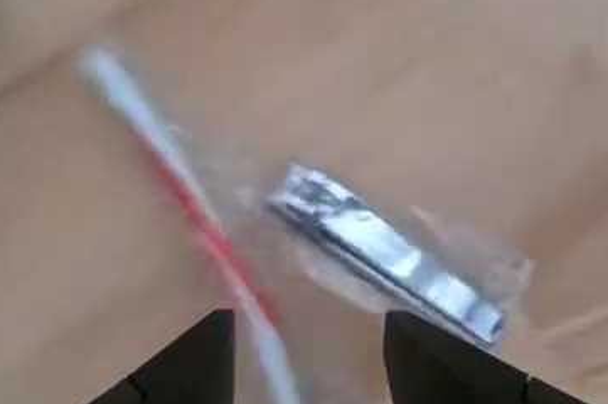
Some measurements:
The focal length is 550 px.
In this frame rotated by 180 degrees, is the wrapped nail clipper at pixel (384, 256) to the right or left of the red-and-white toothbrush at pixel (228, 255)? left
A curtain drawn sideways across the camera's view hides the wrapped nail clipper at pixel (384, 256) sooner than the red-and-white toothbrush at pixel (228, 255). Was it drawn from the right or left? right
